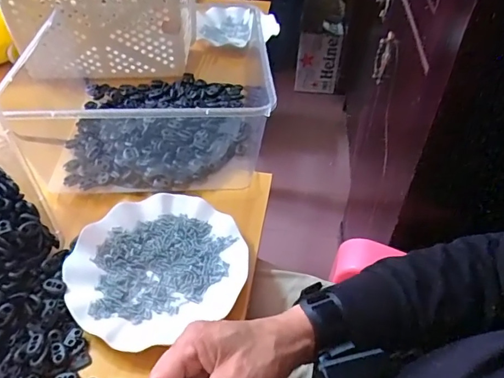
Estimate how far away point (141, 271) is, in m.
0.450
